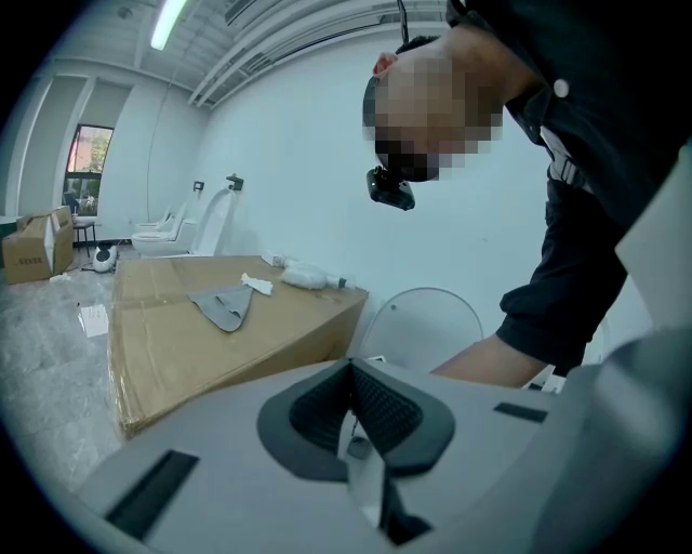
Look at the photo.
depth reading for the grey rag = 0.340 m.
